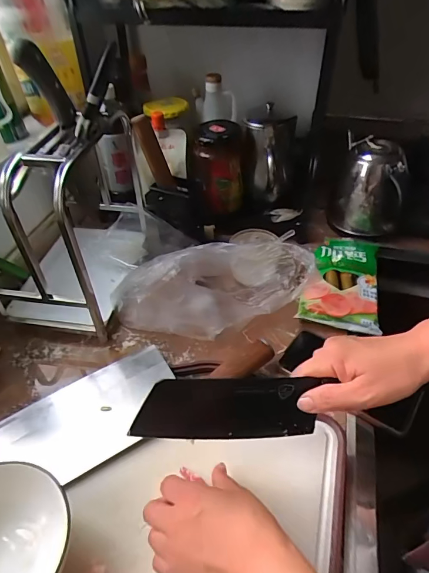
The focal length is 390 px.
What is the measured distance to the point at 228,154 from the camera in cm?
66.1

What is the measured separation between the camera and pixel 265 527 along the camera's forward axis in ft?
0.920

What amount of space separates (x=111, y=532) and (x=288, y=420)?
19.6 cm

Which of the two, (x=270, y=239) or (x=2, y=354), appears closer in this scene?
(x=2, y=354)

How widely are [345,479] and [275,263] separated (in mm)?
296

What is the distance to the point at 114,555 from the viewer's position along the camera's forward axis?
347 millimetres

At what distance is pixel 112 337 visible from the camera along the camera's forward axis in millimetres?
554

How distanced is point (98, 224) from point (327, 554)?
0.629m

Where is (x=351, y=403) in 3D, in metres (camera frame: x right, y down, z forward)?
(0.111, 0.095, 0.313)

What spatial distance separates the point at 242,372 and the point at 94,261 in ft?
1.034

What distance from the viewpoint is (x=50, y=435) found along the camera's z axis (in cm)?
42.9

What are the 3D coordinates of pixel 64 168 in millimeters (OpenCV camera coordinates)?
(-163, -129, 421)

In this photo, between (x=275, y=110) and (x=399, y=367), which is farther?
(x=275, y=110)

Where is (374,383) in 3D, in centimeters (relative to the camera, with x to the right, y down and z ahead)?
(12.8, 7.7, 30.9)

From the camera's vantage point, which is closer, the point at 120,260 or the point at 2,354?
the point at 2,354

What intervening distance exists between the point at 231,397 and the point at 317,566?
17.6cm

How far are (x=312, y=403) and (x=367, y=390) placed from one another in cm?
4.6

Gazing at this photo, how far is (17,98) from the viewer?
0.702 m

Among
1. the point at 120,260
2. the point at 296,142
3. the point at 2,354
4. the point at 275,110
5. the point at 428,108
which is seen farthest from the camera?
the point at 428,108

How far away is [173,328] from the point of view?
0.539 metres

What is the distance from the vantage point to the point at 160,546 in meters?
0.311

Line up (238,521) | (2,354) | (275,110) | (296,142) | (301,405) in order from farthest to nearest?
(296,142) > (275,110) > (2,354) > (301,405) > (238,521)

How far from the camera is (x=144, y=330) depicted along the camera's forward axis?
558 millimetres
